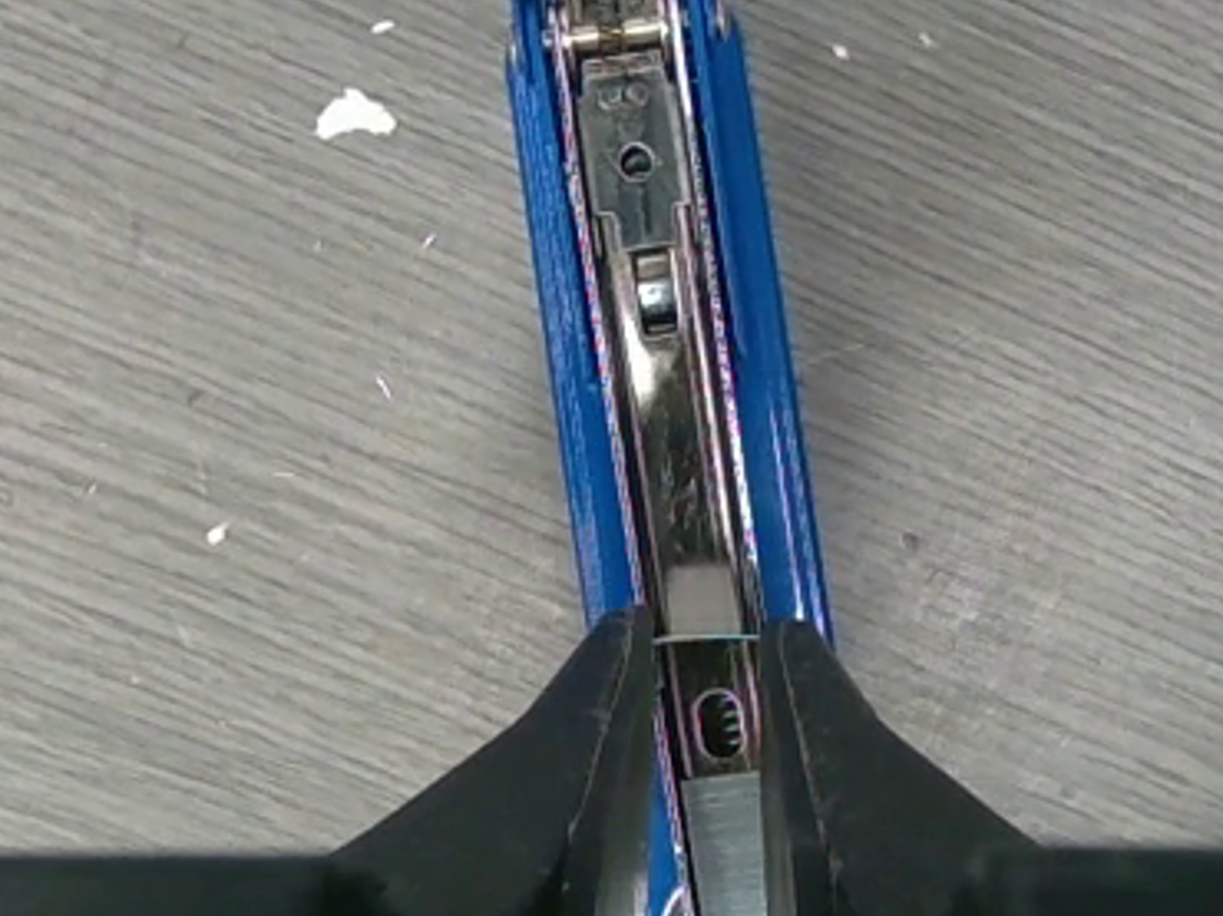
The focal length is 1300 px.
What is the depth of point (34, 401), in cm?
18.5
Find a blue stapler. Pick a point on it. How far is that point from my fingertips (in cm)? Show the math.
Where the fingertips would meet: pixel (707, 647), depth ≈ 14.9 cm
Blue stapler: pixel (629, 87), depth ≈ 15.1 cm
Ahead = object depth − fingertip depth = 15.1 − 14.9 = 0.2 cm
Right of the fingertips ≈ -0.9 cm
Down from the fingertips ≈ -6.5 cm
Straight-line distance = √(ahead² + right² + down²) = √(0.2² + (-0.9)² + (-6.5)²) = 6.6 cm
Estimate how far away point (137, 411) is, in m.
0.186
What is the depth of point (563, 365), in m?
0.161
